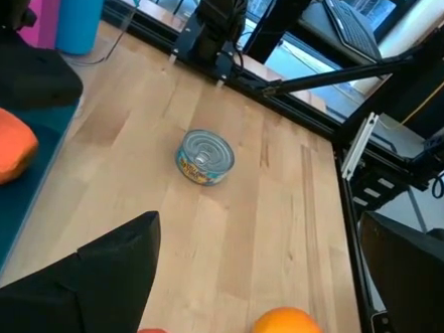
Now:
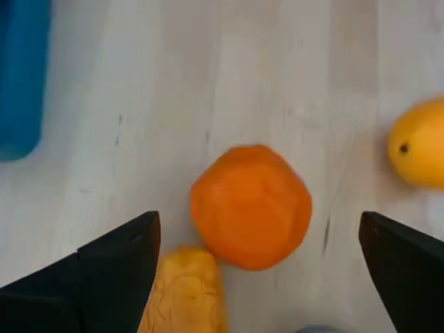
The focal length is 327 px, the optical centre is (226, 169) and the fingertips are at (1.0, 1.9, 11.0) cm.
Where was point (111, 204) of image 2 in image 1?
out of view
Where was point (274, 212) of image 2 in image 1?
out of view
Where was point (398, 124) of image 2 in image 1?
[256, 325]
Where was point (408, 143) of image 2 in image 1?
out of view
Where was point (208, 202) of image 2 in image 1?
out of view
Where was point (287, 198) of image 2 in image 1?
out of view
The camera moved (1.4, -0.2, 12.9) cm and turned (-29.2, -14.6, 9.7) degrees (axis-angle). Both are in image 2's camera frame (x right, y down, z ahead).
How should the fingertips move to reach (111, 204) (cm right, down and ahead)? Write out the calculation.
In image 1: out of view, so can't triangulate
Depth: about 21.2 cm
Right of the camera = (x - centre x) * depth / focal length = (111 - 226) * 21.2 / 327 = -7.5 cm
Down from the camera = (y - centre y) * depth / focal length = (204 - 169) * 21.2 / 327 = 2.3 cm
Offset = (right, down, depth) - fingertips = (-7.5, 2.3, 21.2) - (1.0, 1.9, 11.0) = (-8.5, 0.4, 10.2) cm
Would the fingertips close on that exact spot? no
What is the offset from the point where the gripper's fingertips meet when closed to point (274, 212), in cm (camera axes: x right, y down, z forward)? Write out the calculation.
In image 1: out of view, so can't triangulate
Depth: about 18.2 cm
Right of the camera = (x - centre x) * depth / focal length = (274 - 226) * 18.2 / 327 = 2.7 cm
Down from the camera = (y - centre y) * depth / focal length = (212 - 169) * 18.2 / 327 = 2.4 cm
Offset = (right, down, depth) - fingertips = (2.7, 2.4, 18.2) - (1.0, 1.9, 11.0) = (1.7, 0.5, 7.2) cm
Would the fingertips close on that exact spot? no
